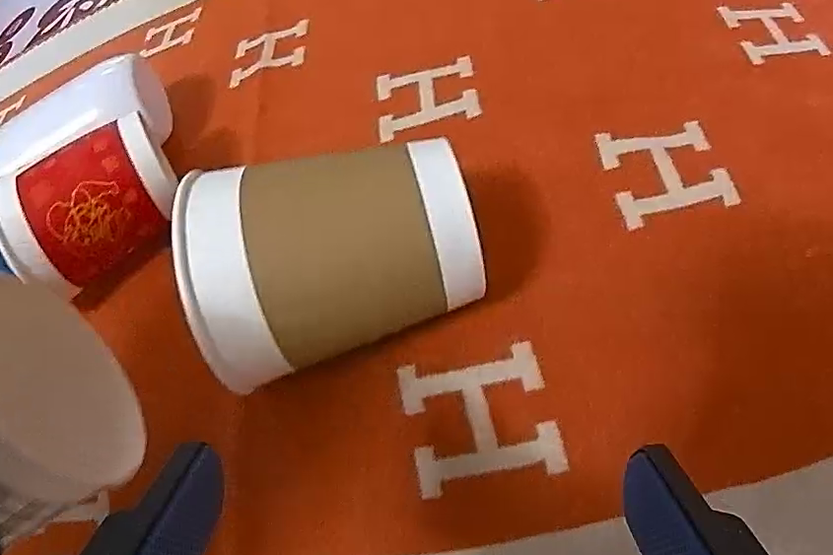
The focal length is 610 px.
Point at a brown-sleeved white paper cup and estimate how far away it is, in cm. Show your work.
Position in the image: (309, 259)
Endpoints: (179, 292), (474, 222)
Span in pixels = √((474 − 179)² + (292 − 222)²) = 303 px
Physical span ≈ 8.8 cm
Depth = focal length × physical span ÷ span in pixels = 610 × 8.8 ÷ 303 = 17.7 cm
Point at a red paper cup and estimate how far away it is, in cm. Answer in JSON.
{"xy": [79, 211], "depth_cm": 22.3}
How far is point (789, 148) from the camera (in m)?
0.208
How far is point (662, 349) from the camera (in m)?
0.186
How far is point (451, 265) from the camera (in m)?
0.177
